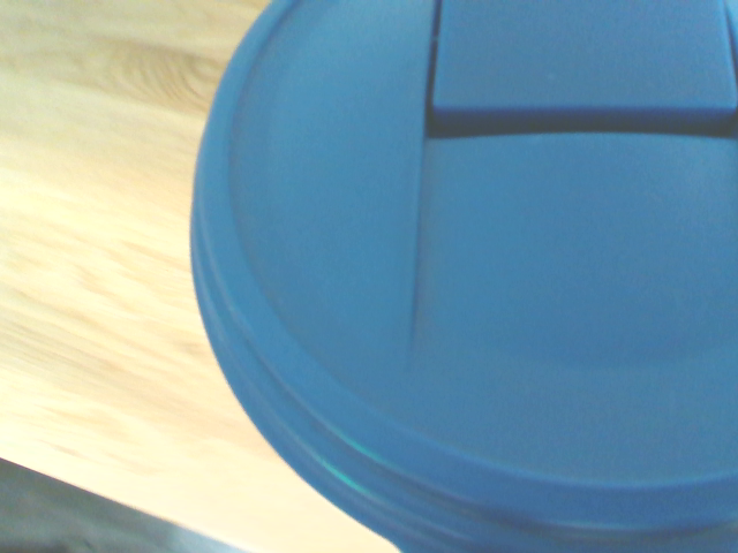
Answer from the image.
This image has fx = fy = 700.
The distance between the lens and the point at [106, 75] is 51 cm.
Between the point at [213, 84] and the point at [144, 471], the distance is 27 cm.
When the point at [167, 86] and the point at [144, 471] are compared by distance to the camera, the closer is the point at [144, 471].
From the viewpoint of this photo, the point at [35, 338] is 45 cm away.
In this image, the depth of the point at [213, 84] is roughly 51 cm.
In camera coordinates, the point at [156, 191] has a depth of 48 cm.
